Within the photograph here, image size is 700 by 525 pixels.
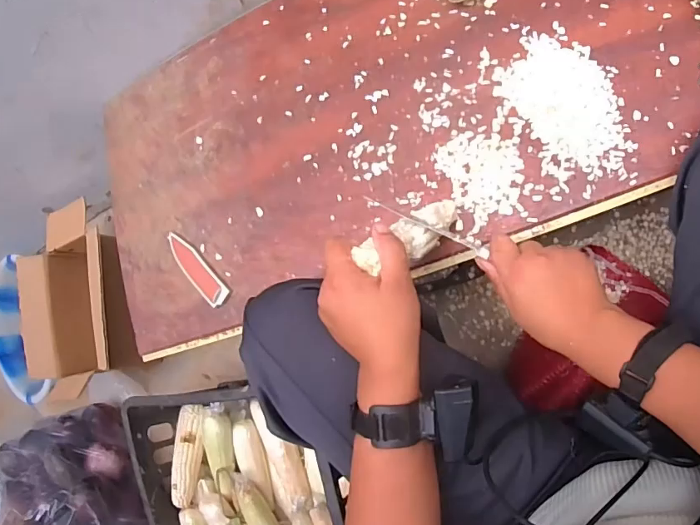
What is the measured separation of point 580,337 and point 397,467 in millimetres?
176

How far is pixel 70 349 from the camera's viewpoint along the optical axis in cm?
89.7

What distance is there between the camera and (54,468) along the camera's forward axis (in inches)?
32.70

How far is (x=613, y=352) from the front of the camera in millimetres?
345

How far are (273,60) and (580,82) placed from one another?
0.37 meters

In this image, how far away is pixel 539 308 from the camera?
0.38 metres

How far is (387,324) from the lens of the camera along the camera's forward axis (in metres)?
0.39

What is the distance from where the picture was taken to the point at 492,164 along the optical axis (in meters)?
0.49

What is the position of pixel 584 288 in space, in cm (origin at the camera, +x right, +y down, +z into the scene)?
(18.0, 2.3, 36.5)

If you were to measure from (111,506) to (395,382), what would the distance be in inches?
29.94

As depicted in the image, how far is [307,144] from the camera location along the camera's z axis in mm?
573

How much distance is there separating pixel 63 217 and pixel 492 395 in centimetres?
87.5

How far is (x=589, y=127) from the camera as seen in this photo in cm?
45.4

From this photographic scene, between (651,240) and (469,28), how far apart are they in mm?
425

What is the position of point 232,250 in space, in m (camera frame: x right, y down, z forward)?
(-0.144, -0.012, 0.611)

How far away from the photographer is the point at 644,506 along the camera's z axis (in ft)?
1.02

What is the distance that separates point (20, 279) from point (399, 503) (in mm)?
917

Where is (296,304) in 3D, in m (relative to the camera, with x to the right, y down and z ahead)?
(-0.049, 0.038, 0.461)
